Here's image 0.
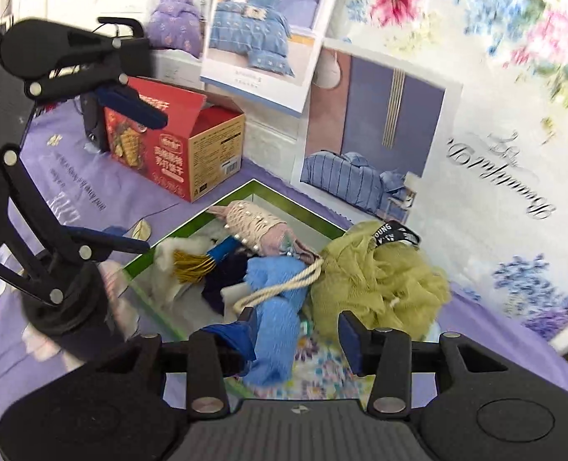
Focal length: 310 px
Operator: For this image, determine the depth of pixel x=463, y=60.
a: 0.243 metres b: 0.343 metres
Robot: a
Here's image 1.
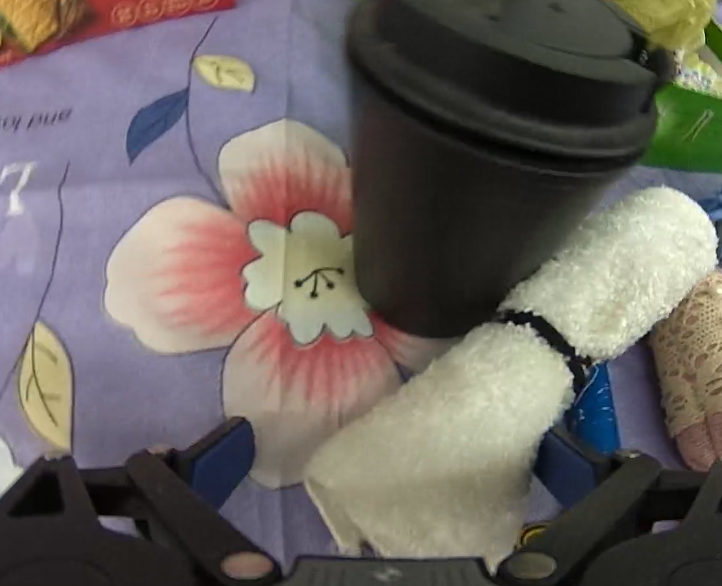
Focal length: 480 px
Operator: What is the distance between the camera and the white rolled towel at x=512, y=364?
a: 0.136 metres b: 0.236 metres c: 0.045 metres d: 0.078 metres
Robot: a
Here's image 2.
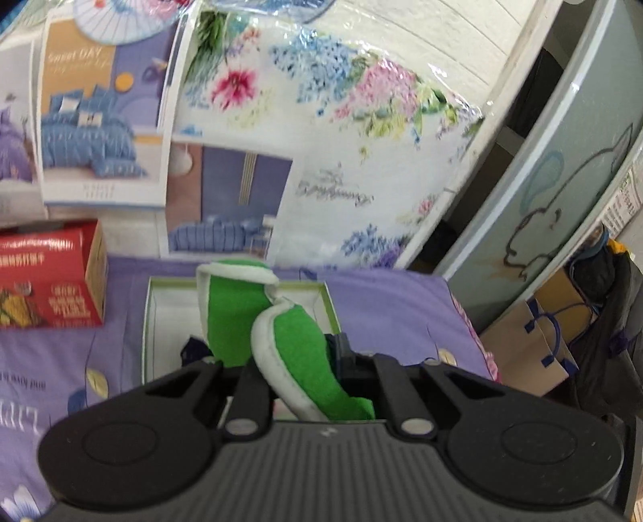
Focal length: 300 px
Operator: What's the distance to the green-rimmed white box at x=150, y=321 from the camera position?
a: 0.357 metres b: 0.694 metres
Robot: a
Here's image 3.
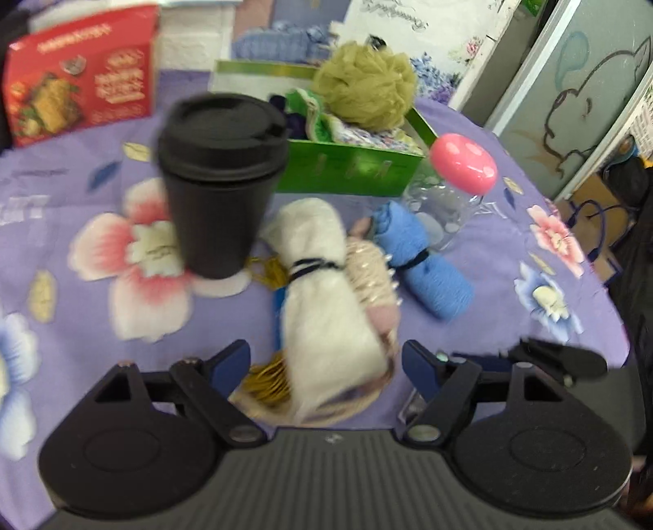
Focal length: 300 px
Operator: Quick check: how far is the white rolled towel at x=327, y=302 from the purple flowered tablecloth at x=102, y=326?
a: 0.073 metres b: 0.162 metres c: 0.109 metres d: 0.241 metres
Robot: b
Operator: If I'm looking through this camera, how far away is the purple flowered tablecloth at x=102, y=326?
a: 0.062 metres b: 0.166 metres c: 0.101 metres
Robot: b
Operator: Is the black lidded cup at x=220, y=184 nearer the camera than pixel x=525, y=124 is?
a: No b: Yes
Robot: b
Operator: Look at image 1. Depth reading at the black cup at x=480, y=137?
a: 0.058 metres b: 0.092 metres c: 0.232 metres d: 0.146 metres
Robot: b
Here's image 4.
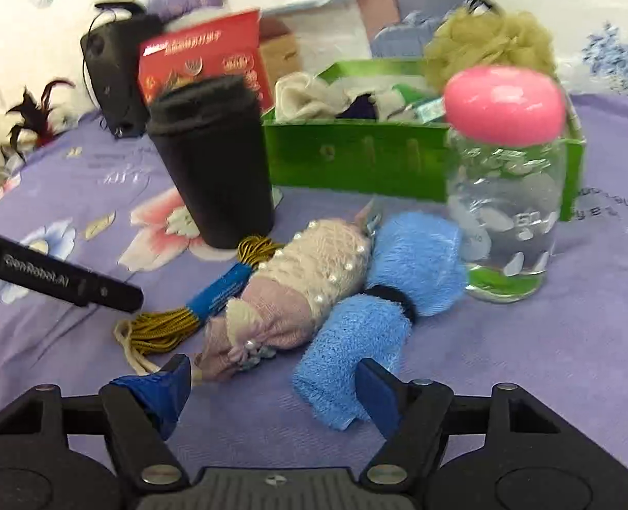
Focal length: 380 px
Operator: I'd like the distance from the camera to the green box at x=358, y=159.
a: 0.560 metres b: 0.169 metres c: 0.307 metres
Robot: c
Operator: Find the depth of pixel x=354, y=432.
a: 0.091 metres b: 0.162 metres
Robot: b
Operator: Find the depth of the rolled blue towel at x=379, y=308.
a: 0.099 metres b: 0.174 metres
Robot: b
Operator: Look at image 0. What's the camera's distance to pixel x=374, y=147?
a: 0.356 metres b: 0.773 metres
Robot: a
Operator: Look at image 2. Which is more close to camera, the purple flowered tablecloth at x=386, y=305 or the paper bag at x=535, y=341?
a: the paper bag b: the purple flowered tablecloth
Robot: b
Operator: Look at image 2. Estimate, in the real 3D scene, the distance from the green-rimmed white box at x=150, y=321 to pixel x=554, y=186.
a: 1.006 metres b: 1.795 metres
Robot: a
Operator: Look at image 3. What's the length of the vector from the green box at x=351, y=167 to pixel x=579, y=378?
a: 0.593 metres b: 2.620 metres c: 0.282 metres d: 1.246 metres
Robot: c
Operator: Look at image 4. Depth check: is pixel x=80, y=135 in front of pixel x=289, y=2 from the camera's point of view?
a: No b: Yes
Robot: a
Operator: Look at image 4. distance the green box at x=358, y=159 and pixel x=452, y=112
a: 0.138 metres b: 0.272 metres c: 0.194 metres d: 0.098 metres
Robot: a
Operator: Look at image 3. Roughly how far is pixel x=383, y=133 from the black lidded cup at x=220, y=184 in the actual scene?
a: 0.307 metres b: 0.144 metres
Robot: a
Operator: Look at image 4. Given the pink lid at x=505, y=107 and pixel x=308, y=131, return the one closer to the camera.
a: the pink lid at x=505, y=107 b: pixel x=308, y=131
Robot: a
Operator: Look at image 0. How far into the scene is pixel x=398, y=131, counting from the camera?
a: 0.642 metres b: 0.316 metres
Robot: b
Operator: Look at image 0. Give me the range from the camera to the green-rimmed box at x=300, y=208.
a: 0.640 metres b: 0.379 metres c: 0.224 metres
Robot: b
